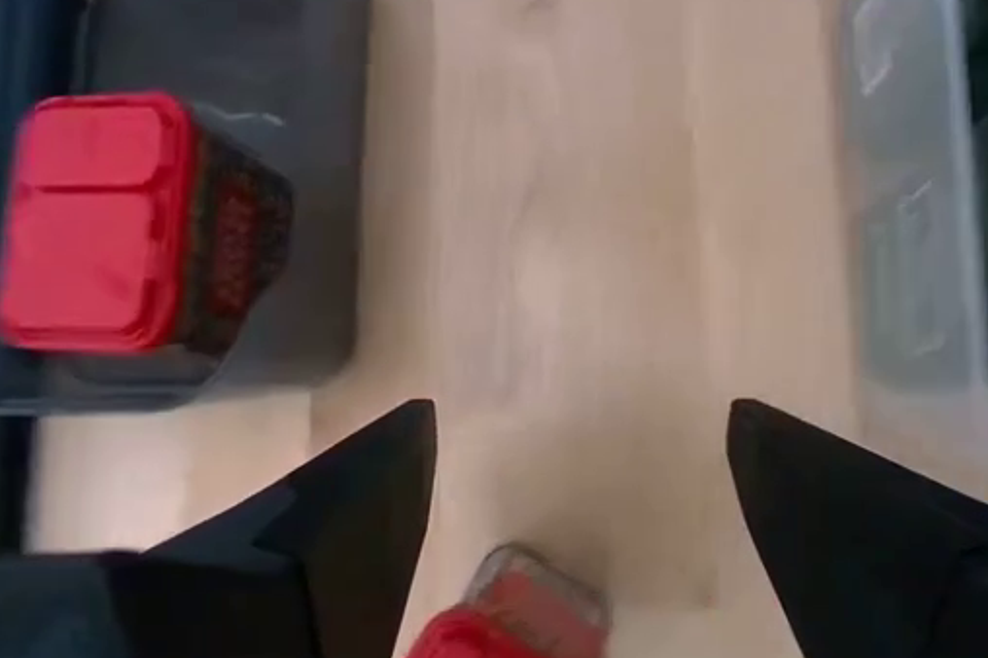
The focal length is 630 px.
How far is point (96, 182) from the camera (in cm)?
15.4
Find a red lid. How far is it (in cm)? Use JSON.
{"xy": [92, 269], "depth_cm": 15.1}
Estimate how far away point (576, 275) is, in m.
0.222
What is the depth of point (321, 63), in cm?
24.7
